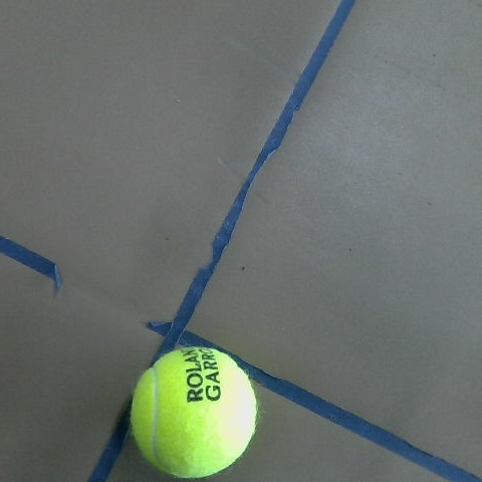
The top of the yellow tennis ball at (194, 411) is 2.6 inches above the floor.
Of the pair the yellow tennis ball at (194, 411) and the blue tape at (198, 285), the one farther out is the blue tape.
